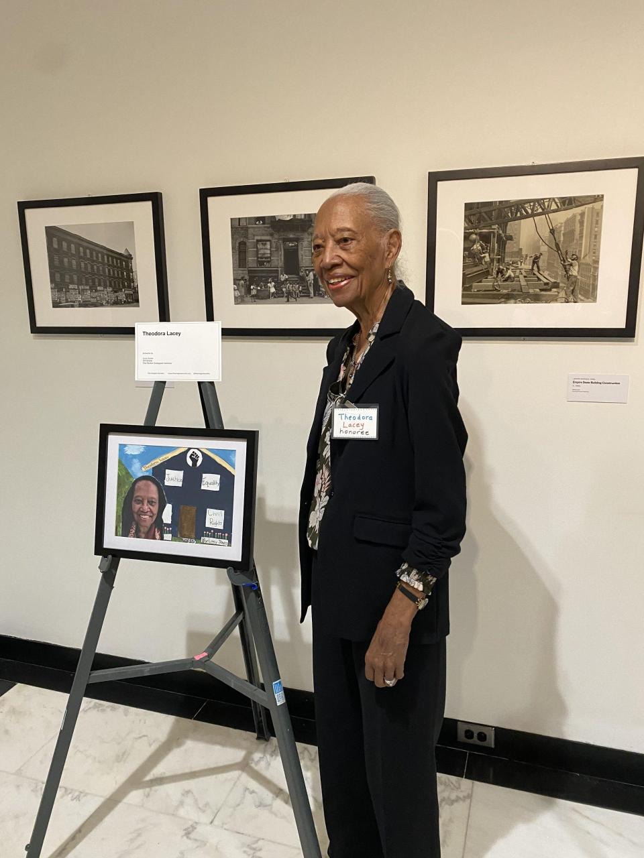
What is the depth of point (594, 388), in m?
1.69
